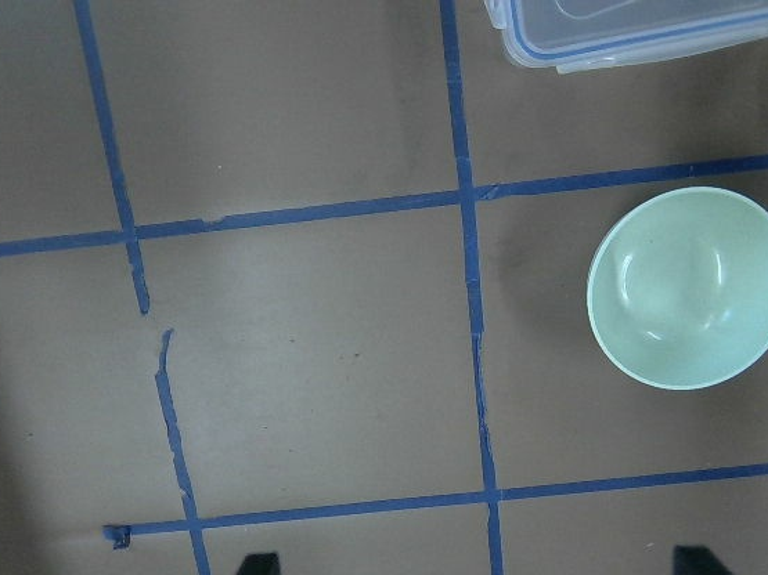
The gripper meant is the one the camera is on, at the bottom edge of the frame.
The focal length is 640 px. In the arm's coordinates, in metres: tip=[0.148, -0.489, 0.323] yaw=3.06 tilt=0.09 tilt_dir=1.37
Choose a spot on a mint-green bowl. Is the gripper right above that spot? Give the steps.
Mint-green bowl: at (691, 277)
Where the gripper would land: (445, 322)
Error right in the picture ≈ 0.179 m
Error up in the picture ≈ 0.031 m
Picture right, in the arm's axes = (cos(yaw), sin(yaw)) = (cos(3.06), sin(3.06)) = (-0.997, 0.082)
Picture up, in the arm's axes = (-sin(yaw), cos(yaw)) = (-0.082, -0.997)
Move = error right · picture right + error up · picture up = 0.179 · (-0.997, 0.082) + 0.031 · (-0.082, -0.997) = (-0.181, -0.016) m
New position = tip + move = (0.148, -0.489) + (-0.181, -0.016) = (-0.033, -0.505) m
Distance to move = √((-0.181)² + (-0.016)²) = 0.182 m
Lined up (within 0.02 m)? 0.182 ≥ 0.02, so no
